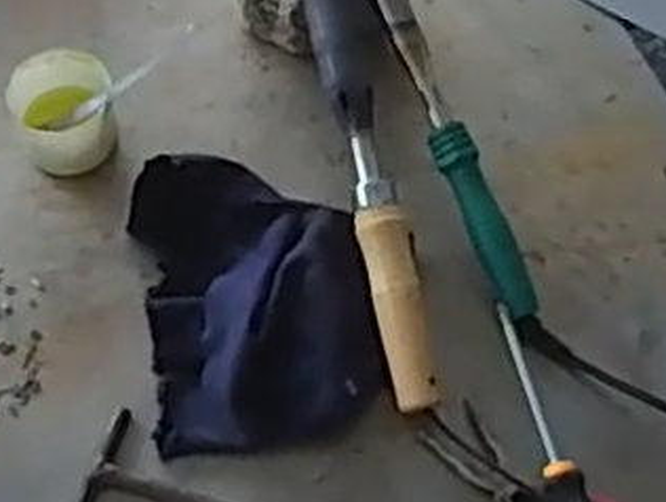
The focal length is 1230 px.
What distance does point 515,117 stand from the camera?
0.837m

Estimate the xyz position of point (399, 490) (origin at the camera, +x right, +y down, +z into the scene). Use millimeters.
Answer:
(38, 137, 713)

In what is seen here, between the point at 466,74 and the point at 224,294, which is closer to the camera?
the point at 224,294

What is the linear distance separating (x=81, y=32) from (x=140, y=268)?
20.1 cm

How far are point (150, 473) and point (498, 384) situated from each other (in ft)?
0.689

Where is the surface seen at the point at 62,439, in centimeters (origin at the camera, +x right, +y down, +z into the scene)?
(-15.9, 11.0, 72.3)

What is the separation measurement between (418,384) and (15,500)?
241mm

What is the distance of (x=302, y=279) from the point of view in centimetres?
74.3

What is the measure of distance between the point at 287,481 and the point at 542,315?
7.64 inches

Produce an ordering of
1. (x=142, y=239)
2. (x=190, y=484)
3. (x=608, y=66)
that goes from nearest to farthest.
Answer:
(x=190, y=484)
(x=142, y=239)
(x=608, y=66)

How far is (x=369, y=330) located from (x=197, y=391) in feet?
0.357

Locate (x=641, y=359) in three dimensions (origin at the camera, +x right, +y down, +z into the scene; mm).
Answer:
(189, 66, 764)

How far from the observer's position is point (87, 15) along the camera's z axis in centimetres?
87.7

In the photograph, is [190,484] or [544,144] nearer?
[190,484]

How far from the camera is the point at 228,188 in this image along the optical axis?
2.563 feet

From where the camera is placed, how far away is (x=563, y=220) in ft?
2.650

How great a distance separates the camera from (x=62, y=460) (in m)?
0.715

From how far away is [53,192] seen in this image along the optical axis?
2.623 ft

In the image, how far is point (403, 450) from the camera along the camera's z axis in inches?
28.58

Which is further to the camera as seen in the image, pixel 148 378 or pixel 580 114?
pixel 580 114

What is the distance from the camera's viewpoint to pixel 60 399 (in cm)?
73.5

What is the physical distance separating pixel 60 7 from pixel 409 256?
1.087 feet

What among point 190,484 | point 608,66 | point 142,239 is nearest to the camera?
point 190,484
